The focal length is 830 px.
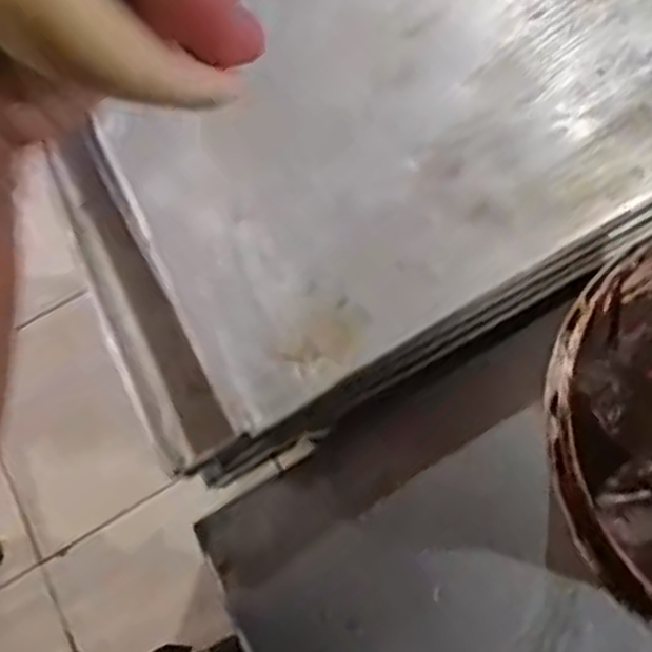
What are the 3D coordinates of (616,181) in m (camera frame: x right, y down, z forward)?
(0.206, -0.102, 0.559)

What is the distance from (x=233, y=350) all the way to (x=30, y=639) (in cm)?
109.8

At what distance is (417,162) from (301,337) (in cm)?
15.1

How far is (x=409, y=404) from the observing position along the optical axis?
1.914ft

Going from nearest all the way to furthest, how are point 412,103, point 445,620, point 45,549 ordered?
1. point 445,620
2. point 412,103
3. point 45,549

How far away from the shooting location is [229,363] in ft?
1.85

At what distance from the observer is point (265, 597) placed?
566mm

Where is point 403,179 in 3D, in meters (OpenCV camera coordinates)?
(0.056, -0.105, 0.585)

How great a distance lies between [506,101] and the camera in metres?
0.59

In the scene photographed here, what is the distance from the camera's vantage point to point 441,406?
579mm

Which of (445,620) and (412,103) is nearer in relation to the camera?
(445,620)

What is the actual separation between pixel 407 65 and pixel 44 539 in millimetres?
1192

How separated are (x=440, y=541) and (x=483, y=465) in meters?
0.06

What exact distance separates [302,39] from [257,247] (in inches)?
6.39

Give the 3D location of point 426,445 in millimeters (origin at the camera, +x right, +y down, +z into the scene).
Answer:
(70, 80, 575)

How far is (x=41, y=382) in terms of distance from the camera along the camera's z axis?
67.41 inches

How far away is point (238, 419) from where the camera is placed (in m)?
0.53

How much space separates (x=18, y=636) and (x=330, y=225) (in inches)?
45.67

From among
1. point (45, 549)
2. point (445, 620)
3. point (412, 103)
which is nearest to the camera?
point (445, 620)

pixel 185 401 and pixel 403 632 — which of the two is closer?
pixel 403 632

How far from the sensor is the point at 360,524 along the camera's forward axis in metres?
0.57

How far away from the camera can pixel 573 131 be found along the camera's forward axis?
1.883 ft

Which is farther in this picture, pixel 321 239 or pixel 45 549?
pixel 45 549
